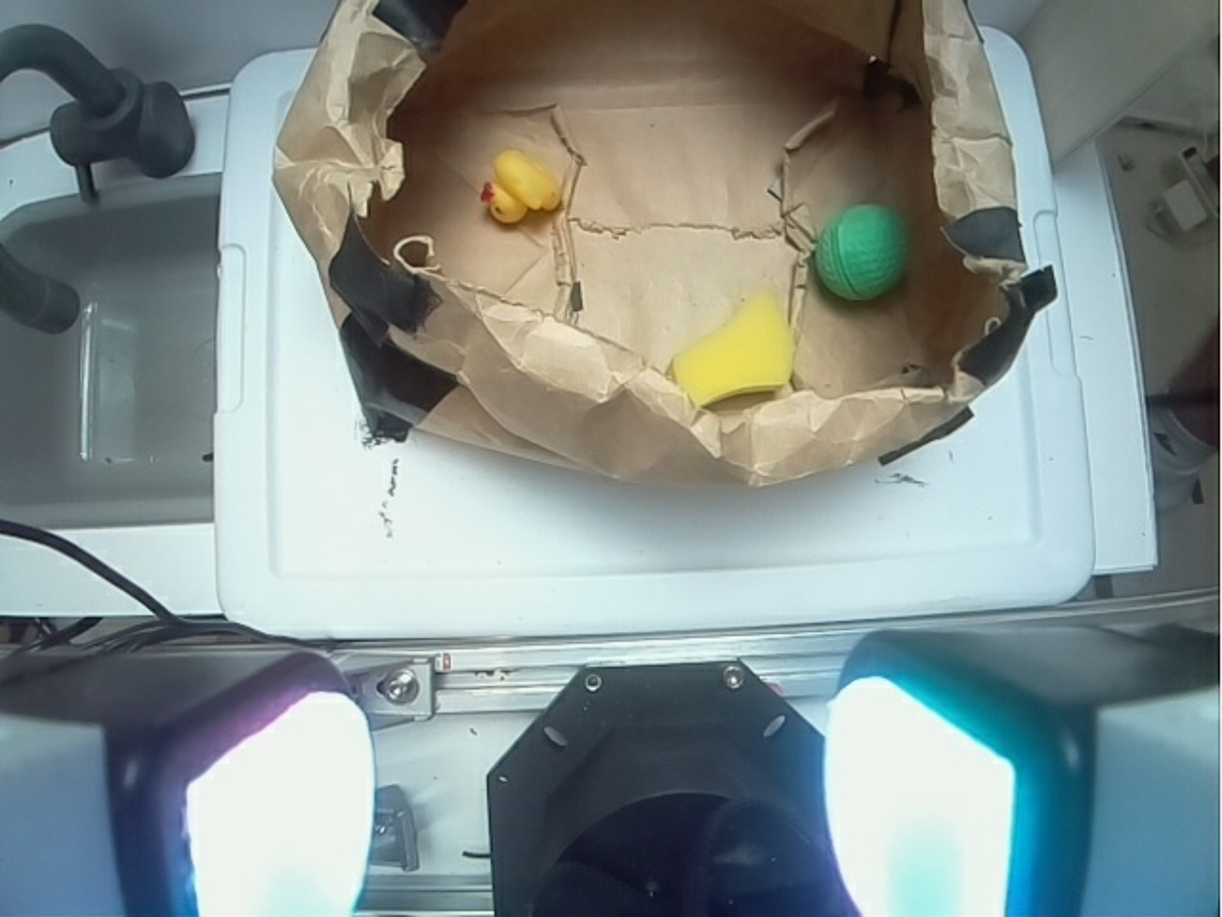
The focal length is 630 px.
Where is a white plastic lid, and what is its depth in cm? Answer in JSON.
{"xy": [669, 556], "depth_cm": 28.6}
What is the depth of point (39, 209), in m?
0.32
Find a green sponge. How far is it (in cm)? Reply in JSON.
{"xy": [863, 251], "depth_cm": 26.3}
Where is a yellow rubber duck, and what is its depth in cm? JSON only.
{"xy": [516, 186], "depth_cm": 28.7}
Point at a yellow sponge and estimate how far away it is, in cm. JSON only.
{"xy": [743, 356], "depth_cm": 27.1}
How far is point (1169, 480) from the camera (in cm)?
29.5
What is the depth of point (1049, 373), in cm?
29.2
